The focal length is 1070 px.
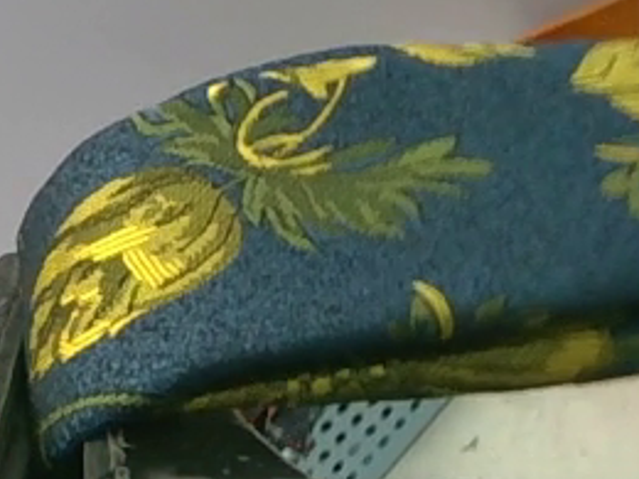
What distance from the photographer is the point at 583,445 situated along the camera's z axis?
637 mm

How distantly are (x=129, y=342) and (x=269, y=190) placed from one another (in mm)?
18

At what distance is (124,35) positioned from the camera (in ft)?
2.578

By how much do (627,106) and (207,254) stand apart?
3.9cm

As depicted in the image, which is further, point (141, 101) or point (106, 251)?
point (141, 101)

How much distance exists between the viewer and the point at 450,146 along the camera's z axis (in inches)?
3.76

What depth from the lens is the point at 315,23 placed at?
78.8 centimetres

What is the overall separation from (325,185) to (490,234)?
0.55 inches

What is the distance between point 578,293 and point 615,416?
57.6 centimetres

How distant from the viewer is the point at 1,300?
0.115 m

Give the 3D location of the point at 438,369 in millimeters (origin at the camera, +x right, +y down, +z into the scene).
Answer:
(9, 10, 89)

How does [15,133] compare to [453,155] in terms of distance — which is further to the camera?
[15,133]

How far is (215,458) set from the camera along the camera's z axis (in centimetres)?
8.0

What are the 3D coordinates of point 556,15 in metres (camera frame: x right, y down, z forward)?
(0.165, -0.161, 0.796)

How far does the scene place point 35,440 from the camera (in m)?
0.093

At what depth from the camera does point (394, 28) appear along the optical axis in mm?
797

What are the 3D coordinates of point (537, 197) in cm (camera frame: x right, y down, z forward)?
(1.7, -0.4, 9.2)

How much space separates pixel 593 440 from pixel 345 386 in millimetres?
577

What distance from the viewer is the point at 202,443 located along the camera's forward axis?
83 millimetres
